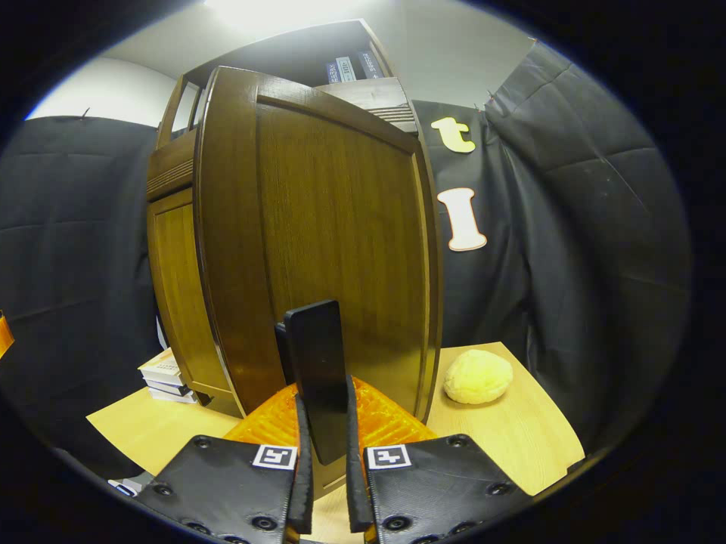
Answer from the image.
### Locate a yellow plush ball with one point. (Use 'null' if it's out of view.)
(x=479, y=375)

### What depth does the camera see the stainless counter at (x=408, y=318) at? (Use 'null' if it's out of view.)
null

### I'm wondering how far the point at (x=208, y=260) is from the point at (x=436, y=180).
about 40.5 inches

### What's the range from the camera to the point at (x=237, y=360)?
about 4.7 inches

